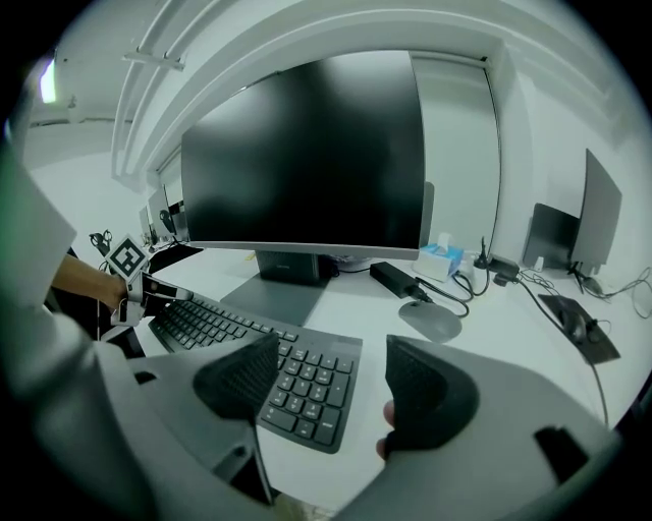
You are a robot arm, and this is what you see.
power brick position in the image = (392, 277)
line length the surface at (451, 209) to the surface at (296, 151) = 746 millimetres
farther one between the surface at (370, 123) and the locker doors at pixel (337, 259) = locker doors not visible
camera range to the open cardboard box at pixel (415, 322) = not in frame
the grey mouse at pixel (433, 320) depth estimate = 224 millimetres
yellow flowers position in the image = not in view
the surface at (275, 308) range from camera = 282 millimetres
